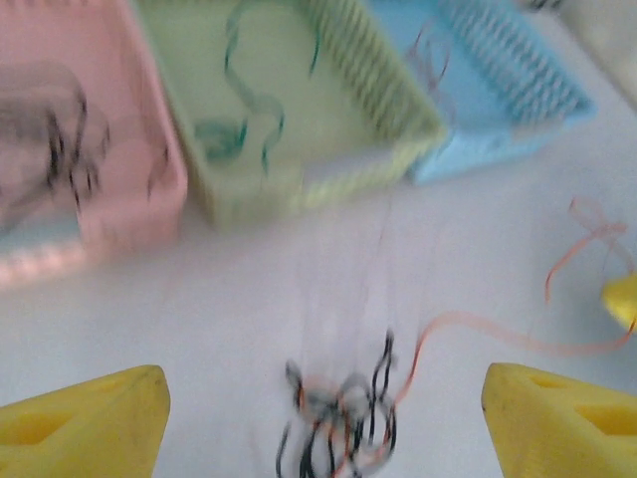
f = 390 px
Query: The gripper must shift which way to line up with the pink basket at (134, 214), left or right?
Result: Left.
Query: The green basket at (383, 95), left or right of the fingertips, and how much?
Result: 5.9 cm right.
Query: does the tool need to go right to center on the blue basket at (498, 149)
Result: Yes.
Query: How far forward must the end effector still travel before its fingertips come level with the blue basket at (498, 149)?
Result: Approx. 33.4 cm.
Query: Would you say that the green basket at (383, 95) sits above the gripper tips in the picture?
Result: Yes.
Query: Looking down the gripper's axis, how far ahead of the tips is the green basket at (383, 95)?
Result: Approx. 33.8 cm.
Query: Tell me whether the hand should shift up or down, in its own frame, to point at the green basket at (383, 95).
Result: Up.
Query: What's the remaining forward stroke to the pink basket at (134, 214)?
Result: Approx. 14.7 cm.
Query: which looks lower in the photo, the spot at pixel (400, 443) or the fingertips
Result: The spot at pixel (400, 443).
